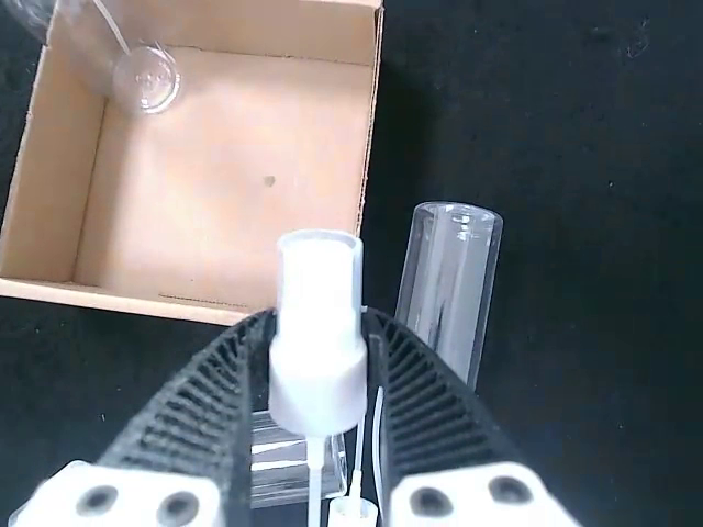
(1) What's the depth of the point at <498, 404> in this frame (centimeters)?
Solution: Roughly 24.6 centimetres
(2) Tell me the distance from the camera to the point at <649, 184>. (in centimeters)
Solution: Roughly 25.4 centimetres
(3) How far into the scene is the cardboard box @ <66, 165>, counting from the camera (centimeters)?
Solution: Roughly 25.4 centimetres
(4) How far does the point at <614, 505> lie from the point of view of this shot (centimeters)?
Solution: Roughly 23.8 centimetres
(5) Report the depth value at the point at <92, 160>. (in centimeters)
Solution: Roughly 27.3 centimetres
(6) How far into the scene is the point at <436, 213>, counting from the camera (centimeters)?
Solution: Roughly 24.4 centimetres
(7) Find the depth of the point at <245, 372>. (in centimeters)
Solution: Roughly 10.6 centimetres
